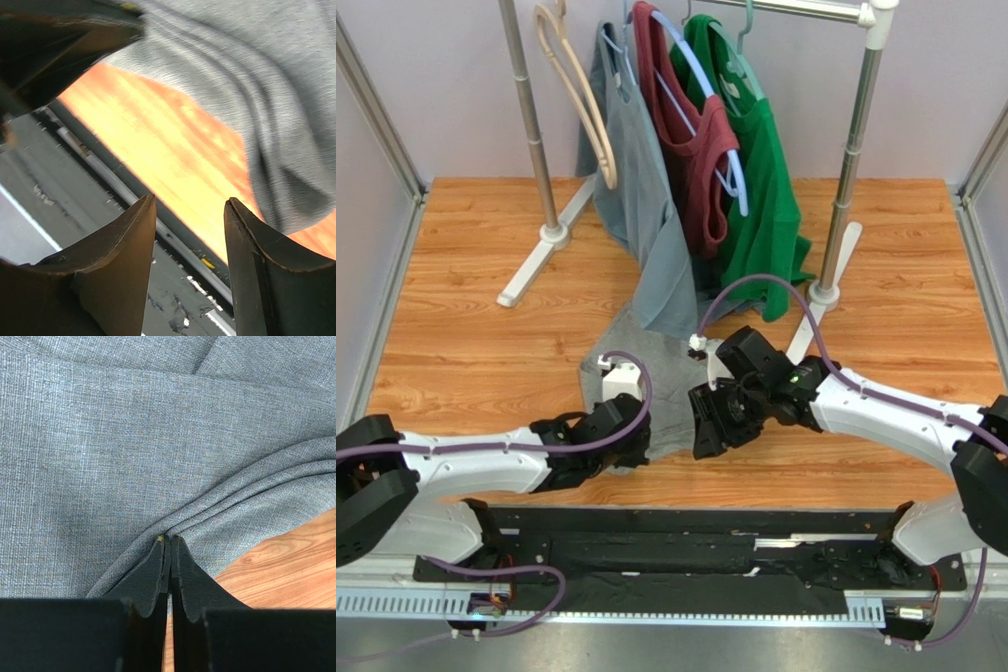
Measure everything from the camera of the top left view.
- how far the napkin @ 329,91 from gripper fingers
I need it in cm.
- The gap between the jaw tips and the napkin @ 329,91 is about 8.8 cm.
